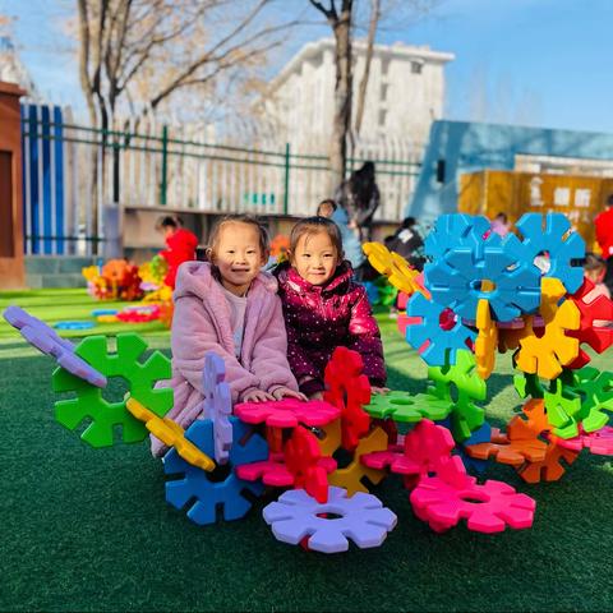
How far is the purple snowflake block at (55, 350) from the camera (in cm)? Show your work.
Opposite edges: (5, 309), (106, 384)
Real size ≈ 35.0 cm
Size in the image = √((106 − 5)² + (384 − 309)²) = 126 px
Focal length ≈ 630 px
Depth = focal length × real size ÷ size in the image = 630 × 35.0 ÷ 126 = 175.0 cm
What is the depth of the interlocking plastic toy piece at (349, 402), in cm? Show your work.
Opposite edges: (346, 348), (346, 450)
Real size ≈ 34.2 cm
Size in the image = 450 − 348 = 102 px
Depth = focal length × real size ÷ size in the image = 630 × 34.2 ÷ 102 = 211.2 cm
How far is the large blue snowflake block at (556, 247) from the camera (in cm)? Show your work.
Opposite edges: (522, 215), (578, 289)
Real size ≈ 36.0 cm
Size in the image = √((578 − 522)² + (289 − 215)²) = 93 px
Depth = focal length × real size ÷ size in the image = 630 × 36.0 ÷ 93 = 243.9 cm
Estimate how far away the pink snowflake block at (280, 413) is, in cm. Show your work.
Opposite edges: (234, 413), (340, 413)
Real size ≈ 34.2 cm
Size in the image = 340 − 234 = 106 px
Depth = focal length × real size ÷ size in the image = 630 × 34.2 ÷ 106 = 203.3 cm
